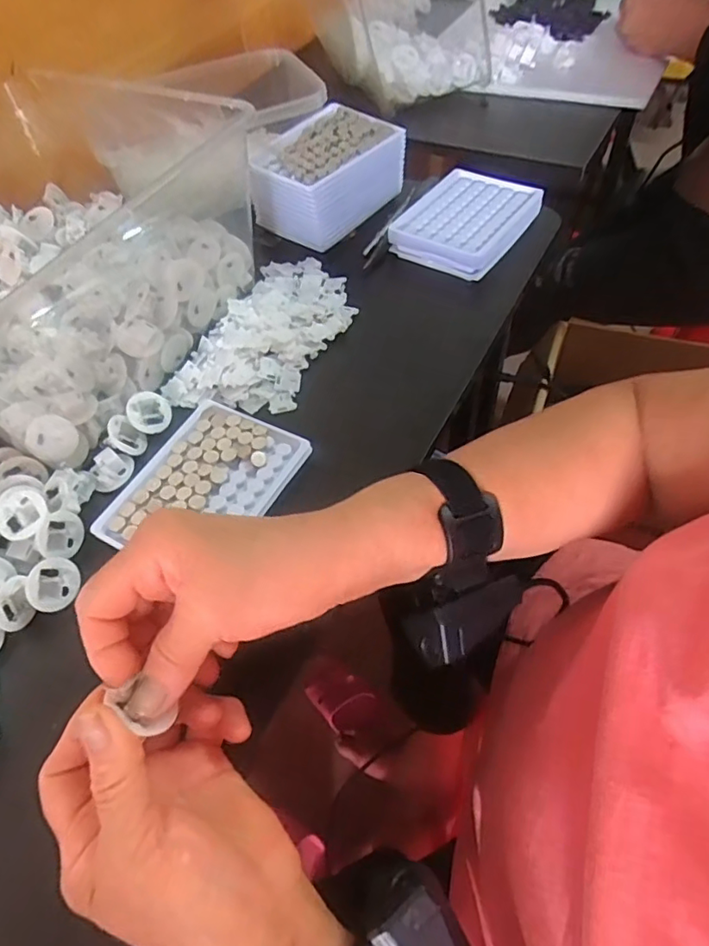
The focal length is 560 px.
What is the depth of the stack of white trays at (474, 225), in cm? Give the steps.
Opposite edges: (389, 249), (542, 191)
Actual size ≈ 15.9 cm
Size in the image = √((542 − 389)² + (249 − 191)²) = 164 px
Depth = focal length × actual size ÷ size in the image = 560 × 15.9 ÷ 164 = 54.3 cm
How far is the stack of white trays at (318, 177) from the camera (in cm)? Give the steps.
Opposite edges: (263, 227), (392, 124)
Actual size ≈ 16.5 cm
Size in the image = √((392 − 263)² + (227 − 124)²) = 165 px
Depth = focal length × actual size ÷ size in the image = 560 × 16.5 ÷ 165 = 56.0 cm
